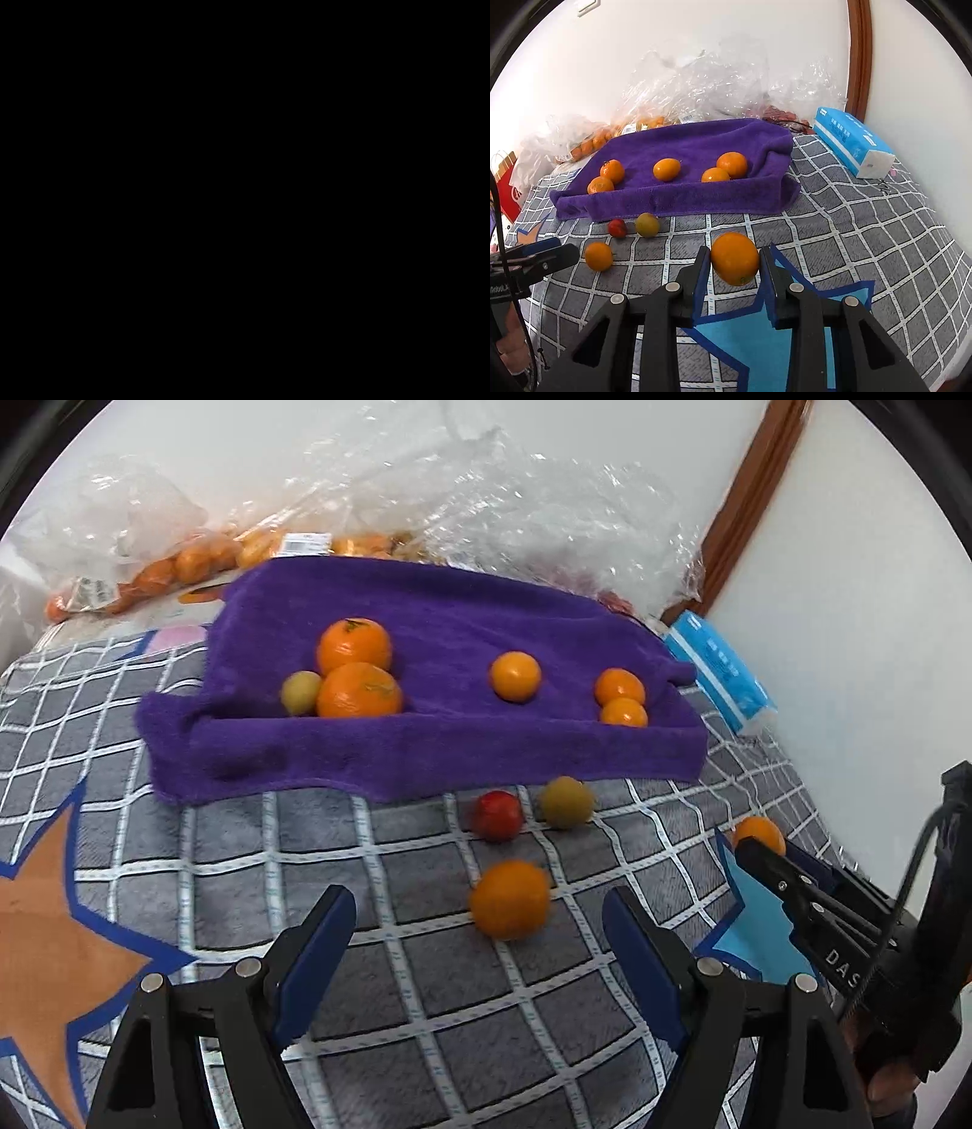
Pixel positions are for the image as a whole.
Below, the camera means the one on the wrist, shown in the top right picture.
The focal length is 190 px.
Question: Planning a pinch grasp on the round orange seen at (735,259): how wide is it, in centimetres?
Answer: Around 2.8 cm.

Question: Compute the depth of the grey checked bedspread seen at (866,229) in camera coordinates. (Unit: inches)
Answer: Around 6.8 in.

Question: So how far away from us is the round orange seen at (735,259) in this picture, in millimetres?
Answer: Around 100 mm.

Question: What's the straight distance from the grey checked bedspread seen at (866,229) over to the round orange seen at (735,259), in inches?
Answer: Around 6.6 in.

